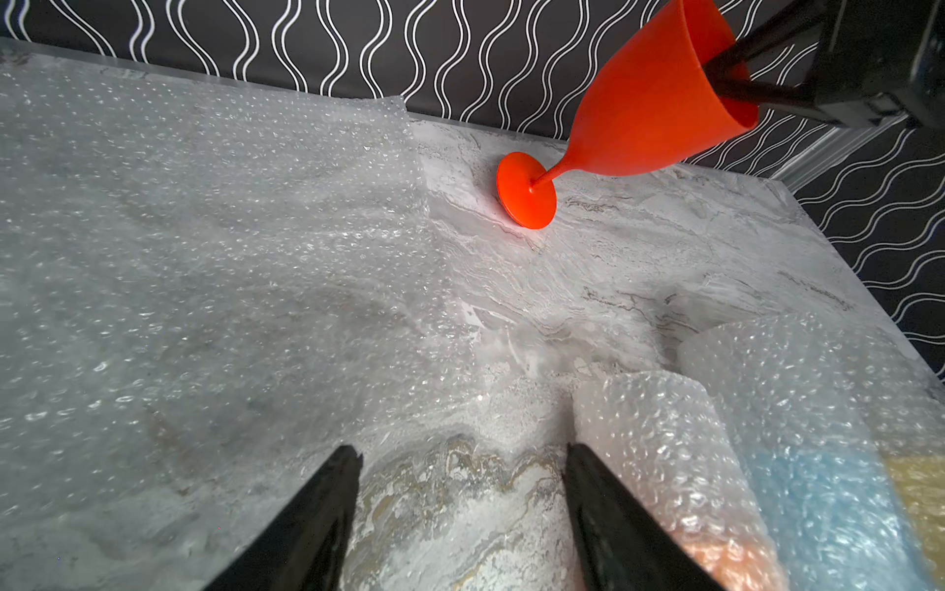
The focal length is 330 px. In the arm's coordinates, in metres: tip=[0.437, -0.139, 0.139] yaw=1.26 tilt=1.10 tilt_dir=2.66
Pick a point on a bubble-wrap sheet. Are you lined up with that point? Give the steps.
Bubble-wrap sheet: at (224, 284)
Spot straight below the gripper: (398, 498)
Error right in the image: about -0.130 m
Error up in the image: about 0.113 m
Image right, in the arm's axes = (cos(yaw), sin(yaw)) = (cos(1.26), sin(1.26)) = (0.306, 0.952)
Image up, in the arm's axes = (-sin(yaw), cos(yaw)) = (-0.952, 0.306)
Move = error right * image right + error up * image up = -0.130 * (0.306, 0.952) + 0.113 * (-0.952, 0.306) = (-0.147, -0.089) m
Target = tip + move = (0.437, -0.139) + (-0.147, -0.089) = (0.290, -0.228) m
Length of the move = sqrt((-0.147)^2 + (-0.089)^2) = 0.172 m
Lined up (within 0.02 m)? 0.172 >= 0.02, so no
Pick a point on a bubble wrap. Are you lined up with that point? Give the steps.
Bubble wrap: at (647, 423)
Spot straight below the gripper: (398, 498)
Error right in the image: about 0.122 m
Error up in the image: about 0.031 m
Image right, in the arm's axes = (cos(yaw), sin(yaw)) = (cos(1.26), sin(1.26)) = (0.306, 0.952)
Image up, in the arm's axes = (-sin(yaw), cos(yaw)) = (-0.952, 0.306)
Move = error right * image right + error up * image up = 0.122 * (0.306, 0.952) + 0.031 * (-0.952, 0.306) = (0.008, 0.126) m
Target = tip + move = (0.437, -0.139) + (0.008, 0.126) = (0.445, -0.013) m
Length of the move = sqrt(0.008^2 + 0.126^2) = 0.126 m
Lined up (within 0.02 m)? 0.126 >= 0.02, so no
